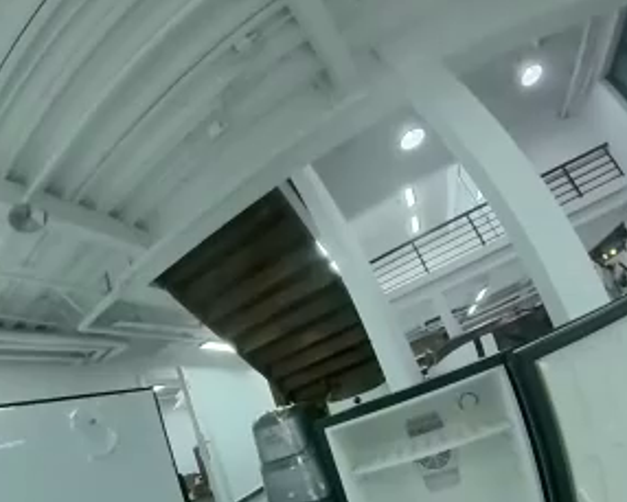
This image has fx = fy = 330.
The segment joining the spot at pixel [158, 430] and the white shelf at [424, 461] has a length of 152 cm.
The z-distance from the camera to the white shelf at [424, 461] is 74 cm.
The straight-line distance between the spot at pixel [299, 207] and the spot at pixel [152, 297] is 146 cm.
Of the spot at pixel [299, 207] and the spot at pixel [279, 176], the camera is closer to the spot at pixel [279, 176].
